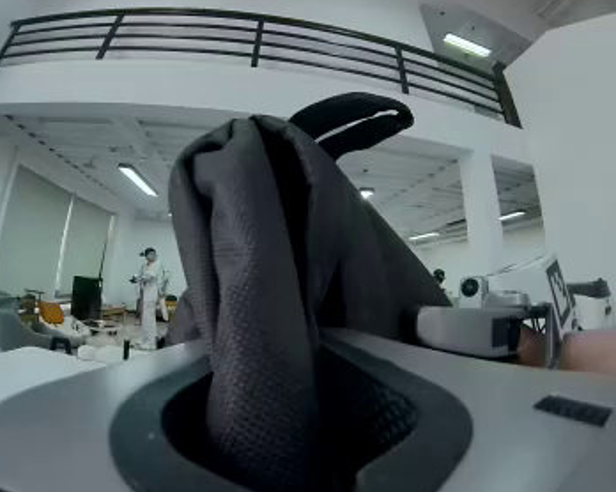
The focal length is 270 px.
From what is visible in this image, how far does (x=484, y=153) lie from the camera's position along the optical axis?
2266mm

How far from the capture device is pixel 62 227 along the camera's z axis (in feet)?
11.36

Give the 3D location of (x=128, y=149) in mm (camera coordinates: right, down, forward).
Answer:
(-2181, -1118, 2658)

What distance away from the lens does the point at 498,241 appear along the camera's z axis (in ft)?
7.29

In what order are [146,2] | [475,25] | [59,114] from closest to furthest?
[59,114]
[146,2]
[475,25]

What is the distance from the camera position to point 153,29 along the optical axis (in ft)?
5.79

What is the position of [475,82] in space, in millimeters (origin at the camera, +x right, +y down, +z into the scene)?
(2088, -1872, 2601)

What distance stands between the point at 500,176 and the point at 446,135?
5.604ft

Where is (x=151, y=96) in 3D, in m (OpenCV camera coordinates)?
(-1.155, -1.083, 1.562)

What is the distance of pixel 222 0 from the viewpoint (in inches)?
79.89

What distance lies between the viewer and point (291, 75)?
182.6 centimetres

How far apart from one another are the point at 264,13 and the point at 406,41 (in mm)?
1716

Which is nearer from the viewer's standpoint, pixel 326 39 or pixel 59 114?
pixel 59 114

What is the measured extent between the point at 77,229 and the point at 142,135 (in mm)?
3128

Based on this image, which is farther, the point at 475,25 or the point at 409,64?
the point at 475,25

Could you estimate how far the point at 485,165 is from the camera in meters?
2.26

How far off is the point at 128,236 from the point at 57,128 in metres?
3.79

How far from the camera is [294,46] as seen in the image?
6.811 feet

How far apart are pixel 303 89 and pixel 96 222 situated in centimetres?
512.8

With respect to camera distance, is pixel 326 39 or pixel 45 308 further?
pixel 45 308

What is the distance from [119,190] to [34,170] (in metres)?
2.05

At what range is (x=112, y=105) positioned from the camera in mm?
1523

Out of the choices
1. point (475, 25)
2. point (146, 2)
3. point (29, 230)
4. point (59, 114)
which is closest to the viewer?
point (59, 114)
